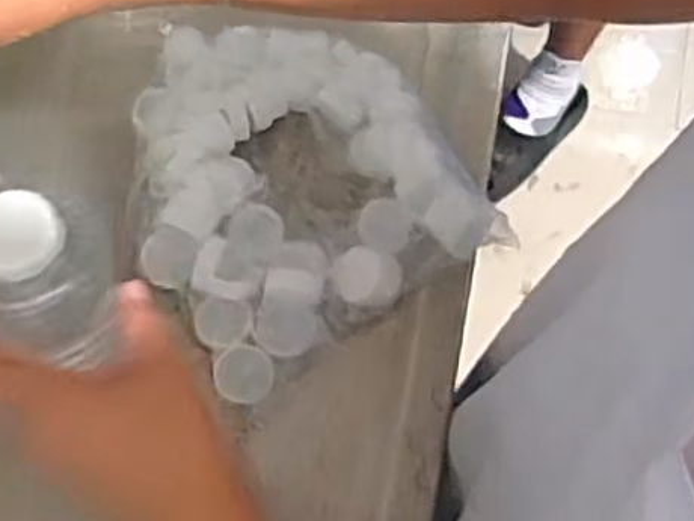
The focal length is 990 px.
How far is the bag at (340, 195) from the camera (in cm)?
56.9
